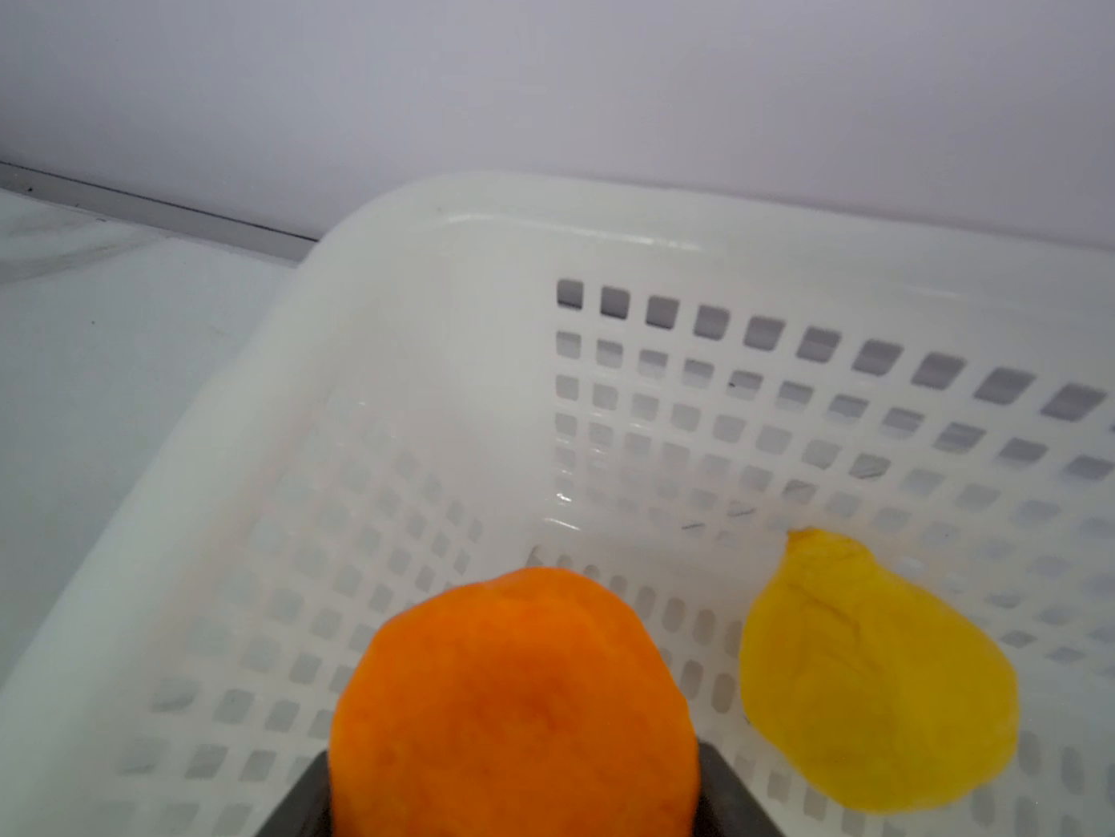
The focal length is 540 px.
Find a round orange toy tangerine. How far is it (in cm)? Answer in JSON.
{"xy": [516, 770], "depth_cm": 7.4}
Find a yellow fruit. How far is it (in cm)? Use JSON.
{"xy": [879, 689], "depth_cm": 11.7}
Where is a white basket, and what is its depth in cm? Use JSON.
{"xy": [596, 378], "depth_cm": 14.0}
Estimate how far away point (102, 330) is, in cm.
27.9
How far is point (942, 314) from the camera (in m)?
0.10
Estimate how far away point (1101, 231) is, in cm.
14.1
